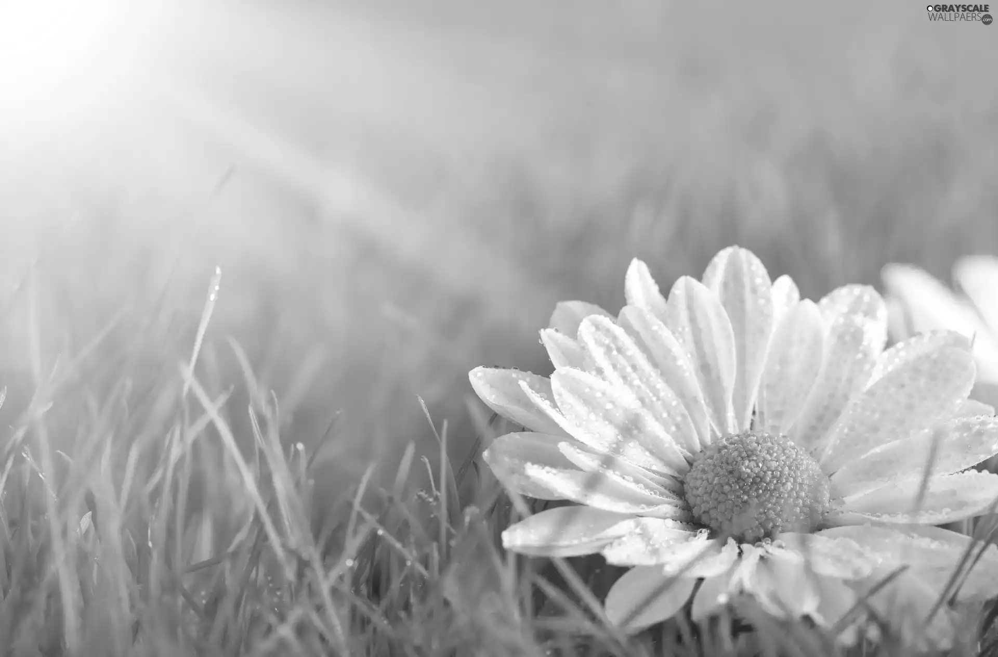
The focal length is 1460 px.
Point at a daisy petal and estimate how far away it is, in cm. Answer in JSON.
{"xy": [744, 321], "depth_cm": 16.2}
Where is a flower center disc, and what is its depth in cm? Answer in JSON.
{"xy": [757, 486], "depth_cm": 14.3}
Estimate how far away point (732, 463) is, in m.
0.146
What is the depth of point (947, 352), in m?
0.152
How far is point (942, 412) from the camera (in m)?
0.150
